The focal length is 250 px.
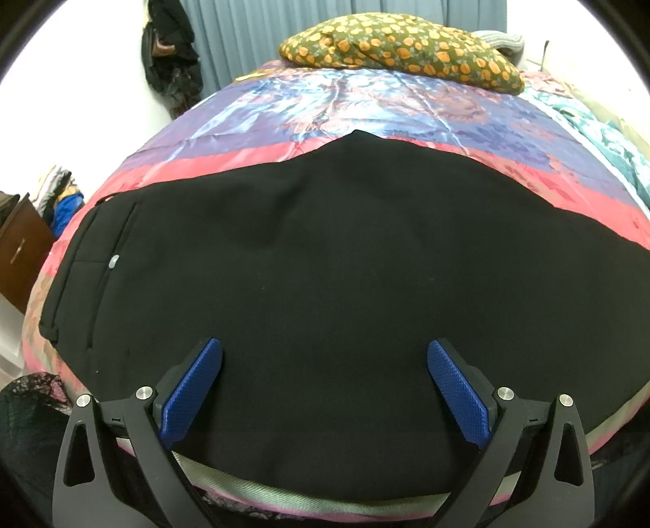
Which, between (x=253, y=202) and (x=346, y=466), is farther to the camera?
(x=253, y=202)

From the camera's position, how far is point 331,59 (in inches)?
26.67

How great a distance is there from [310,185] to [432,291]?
0.362 feet

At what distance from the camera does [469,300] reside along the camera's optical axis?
111 mm

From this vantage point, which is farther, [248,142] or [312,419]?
[248,142]

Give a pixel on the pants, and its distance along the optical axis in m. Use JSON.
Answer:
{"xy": [325, 252], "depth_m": 0.137}

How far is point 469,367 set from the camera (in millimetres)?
76

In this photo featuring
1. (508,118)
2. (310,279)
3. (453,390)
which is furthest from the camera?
(508,118)

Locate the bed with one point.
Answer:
[252,161]

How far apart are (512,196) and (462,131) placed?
0.778 ft

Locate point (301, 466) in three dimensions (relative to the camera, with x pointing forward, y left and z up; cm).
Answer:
(7.5, 0.8, -7.7)

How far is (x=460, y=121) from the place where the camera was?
1.110 feet

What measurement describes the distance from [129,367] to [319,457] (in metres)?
0.108

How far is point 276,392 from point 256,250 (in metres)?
0.081

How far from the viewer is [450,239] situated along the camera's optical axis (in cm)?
13.5

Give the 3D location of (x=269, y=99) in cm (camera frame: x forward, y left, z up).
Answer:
(46.0, 11.8, 37.9)

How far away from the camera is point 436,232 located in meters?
0.139

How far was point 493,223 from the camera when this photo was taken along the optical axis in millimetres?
137

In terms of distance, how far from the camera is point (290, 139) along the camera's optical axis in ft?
0.985
